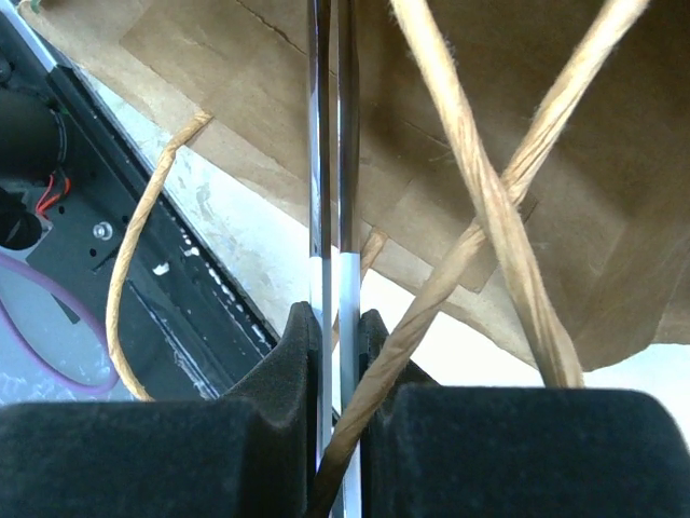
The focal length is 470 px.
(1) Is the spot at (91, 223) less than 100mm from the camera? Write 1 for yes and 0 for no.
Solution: 0
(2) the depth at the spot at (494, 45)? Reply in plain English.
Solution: I'd say 219mm.
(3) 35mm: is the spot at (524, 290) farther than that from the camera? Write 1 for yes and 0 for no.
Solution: 1
